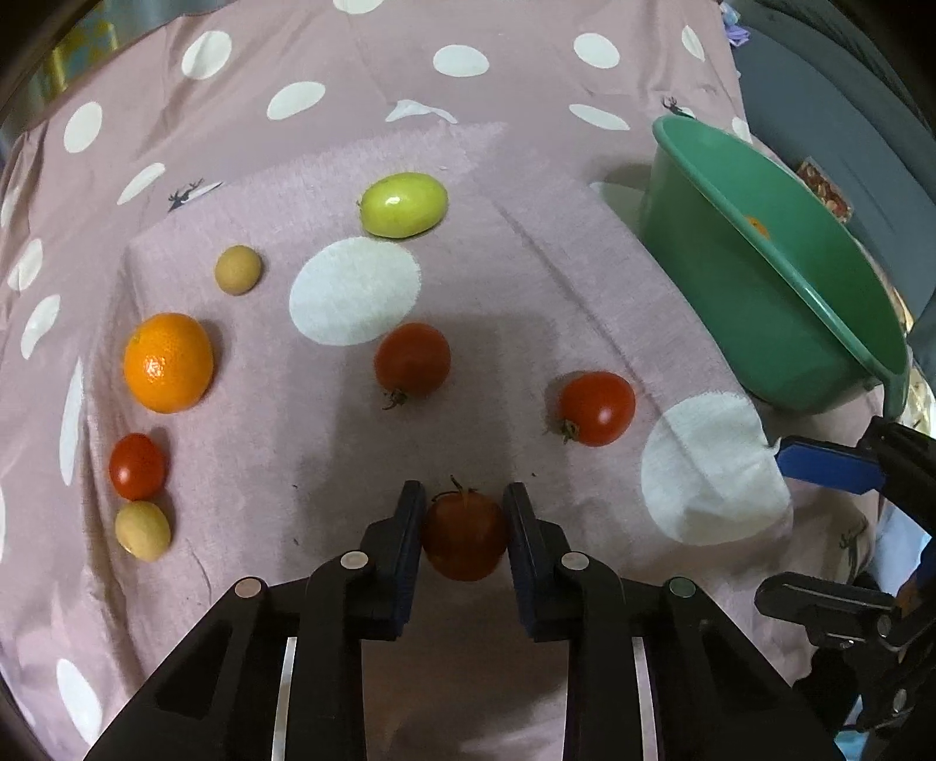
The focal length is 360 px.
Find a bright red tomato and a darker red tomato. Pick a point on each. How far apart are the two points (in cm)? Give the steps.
Bright red tomato: pixel (596, 408), depth: about 12.1 cm
Darker red tomato: pixel (412, 360), depth: about 12.6 cm
Gap in the image plane: about 6.7 cm
Depth gap = 12.6 - 12.1 = 0.5 cm
Straight-line distance = sqrt(gap in the image plane^2 + depth gap^2) = sqrt(6.7^2 + 0.5^2) = 6.7 cm
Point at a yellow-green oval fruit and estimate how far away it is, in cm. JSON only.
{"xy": [404, 205], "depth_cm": 15.8}
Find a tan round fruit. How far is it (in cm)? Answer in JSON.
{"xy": [238, 270], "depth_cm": 14.9}
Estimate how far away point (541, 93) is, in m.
0.29
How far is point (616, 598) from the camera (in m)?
0.06
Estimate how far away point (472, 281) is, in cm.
16.7
